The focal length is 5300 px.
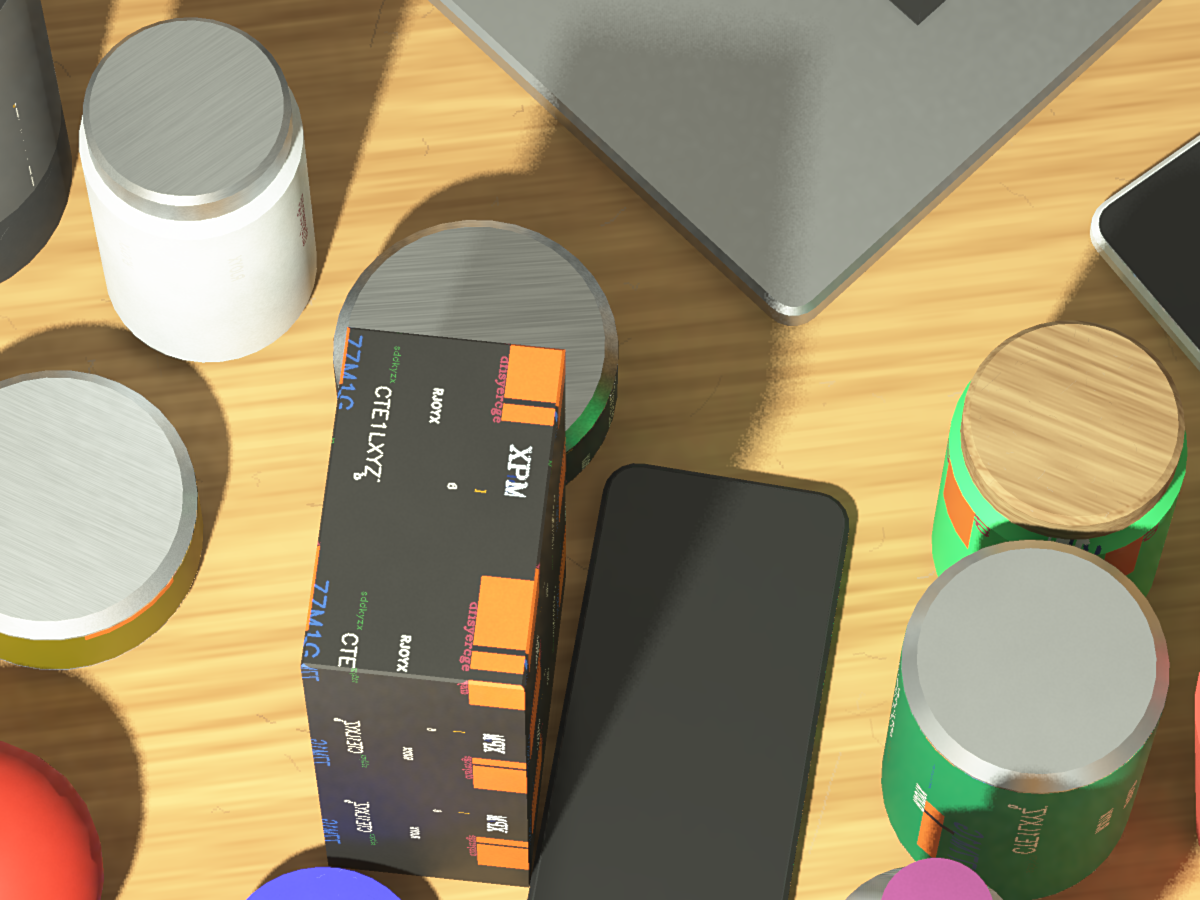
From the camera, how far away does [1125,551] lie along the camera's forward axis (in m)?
1.50

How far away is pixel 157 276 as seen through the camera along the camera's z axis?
1.55 m

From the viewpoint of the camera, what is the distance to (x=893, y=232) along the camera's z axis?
1.62 meters

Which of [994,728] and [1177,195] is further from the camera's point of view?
[1177,195]

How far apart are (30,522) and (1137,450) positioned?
0.33m

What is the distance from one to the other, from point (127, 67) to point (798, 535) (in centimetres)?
24.5

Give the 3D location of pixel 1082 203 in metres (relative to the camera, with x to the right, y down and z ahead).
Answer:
(0.148, -0.076, 1.632)

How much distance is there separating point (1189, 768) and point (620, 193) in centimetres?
25.0

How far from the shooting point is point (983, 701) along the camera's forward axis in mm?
1455

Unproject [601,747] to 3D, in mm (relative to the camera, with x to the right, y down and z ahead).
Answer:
(0, 87, 1556)

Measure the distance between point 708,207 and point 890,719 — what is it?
0.19 meters

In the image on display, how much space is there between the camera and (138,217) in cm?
152.0

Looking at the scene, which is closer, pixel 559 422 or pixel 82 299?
pixel 559 422

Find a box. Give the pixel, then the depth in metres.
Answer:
(437,604), 1.394 metres

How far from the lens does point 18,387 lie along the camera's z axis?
1569 mm

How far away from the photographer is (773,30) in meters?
1.64

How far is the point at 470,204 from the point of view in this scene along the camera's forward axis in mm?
1630
